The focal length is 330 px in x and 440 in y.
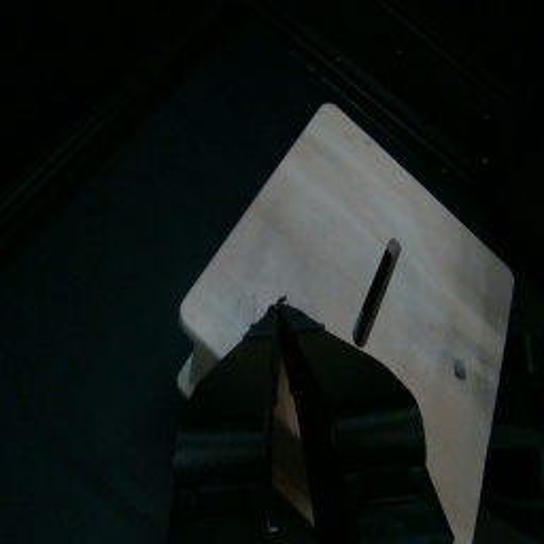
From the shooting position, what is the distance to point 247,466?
0.07 meters

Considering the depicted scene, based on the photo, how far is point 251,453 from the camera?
7.0 centimetres

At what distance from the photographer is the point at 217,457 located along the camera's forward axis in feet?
0.23

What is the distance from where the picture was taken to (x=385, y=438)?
7.1cm

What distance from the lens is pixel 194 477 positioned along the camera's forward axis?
69mm

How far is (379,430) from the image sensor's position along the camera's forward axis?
0.234 feet

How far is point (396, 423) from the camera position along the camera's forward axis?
0.236ft

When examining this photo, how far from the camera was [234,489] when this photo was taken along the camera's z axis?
70mm

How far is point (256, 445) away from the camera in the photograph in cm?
7.0
